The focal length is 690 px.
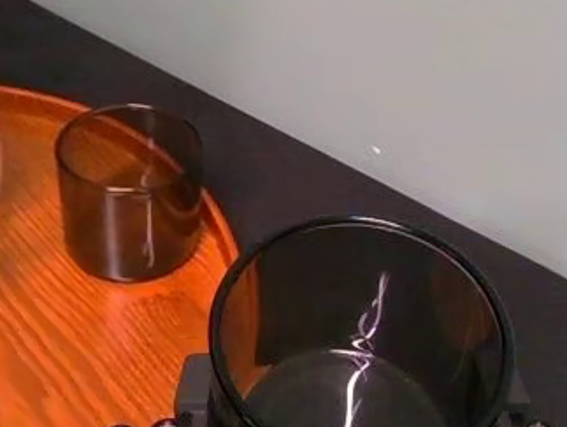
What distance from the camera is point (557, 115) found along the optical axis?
0.35 metres

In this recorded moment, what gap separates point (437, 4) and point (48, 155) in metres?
0.23

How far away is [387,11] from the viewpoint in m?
0.38

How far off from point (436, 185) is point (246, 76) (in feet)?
0.49

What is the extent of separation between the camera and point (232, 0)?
0.44m

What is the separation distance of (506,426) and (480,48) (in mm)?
243

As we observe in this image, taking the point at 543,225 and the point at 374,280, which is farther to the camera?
the point at 543,225

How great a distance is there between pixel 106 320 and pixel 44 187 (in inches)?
4.02

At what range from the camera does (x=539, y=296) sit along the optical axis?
0.36 meters

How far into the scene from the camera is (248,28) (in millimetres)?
444

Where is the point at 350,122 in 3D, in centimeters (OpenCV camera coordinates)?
(4.2, -5.7, 43.0)

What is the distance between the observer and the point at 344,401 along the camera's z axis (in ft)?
0.63

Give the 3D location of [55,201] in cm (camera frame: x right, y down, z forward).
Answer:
(-12.0, -0.7, 37.4)

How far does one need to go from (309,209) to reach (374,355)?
0.672ft

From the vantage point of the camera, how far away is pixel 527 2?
12.89 inches

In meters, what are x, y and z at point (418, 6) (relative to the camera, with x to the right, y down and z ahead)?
(0.073, -0.112, 0.364)

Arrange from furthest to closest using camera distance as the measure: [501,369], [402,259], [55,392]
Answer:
[55,392] > [402,259] > [501,369]

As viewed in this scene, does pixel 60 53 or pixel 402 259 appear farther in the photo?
pixel 60 53

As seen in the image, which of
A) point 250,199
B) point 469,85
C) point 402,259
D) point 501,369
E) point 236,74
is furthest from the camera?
point 236,74

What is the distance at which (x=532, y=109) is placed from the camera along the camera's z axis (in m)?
0.35

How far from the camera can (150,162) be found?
1.151ft

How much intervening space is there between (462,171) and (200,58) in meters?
0.20

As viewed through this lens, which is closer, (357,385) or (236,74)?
(357,385)
